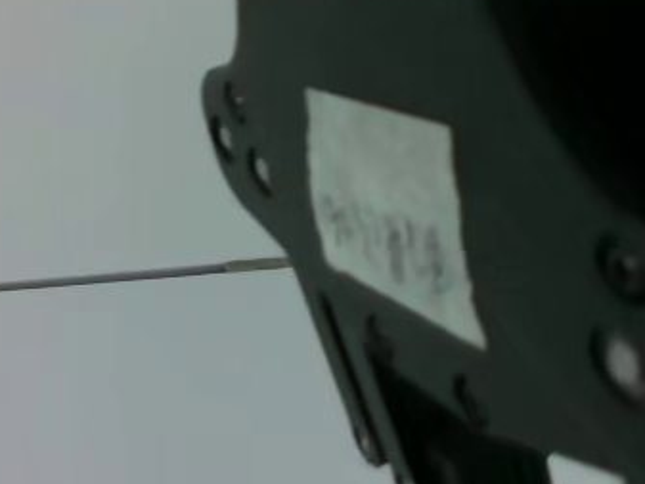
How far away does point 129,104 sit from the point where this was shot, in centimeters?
Approximately 45.9 cm
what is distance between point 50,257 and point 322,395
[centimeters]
Approximately 11.8 cm
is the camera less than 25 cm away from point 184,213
No
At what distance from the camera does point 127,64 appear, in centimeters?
Approximately 46.1 cm
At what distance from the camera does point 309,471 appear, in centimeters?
Approximately 44.1 cm
